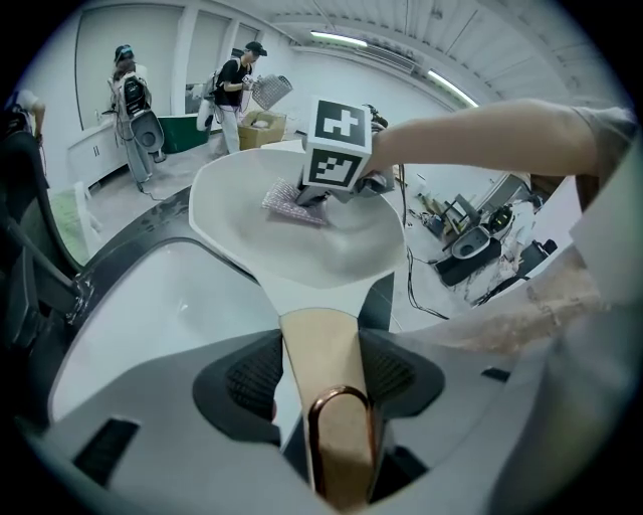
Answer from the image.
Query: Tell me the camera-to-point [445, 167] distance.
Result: 302 cm
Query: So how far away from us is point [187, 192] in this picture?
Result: 26 cm
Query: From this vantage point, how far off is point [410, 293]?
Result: 140 cm
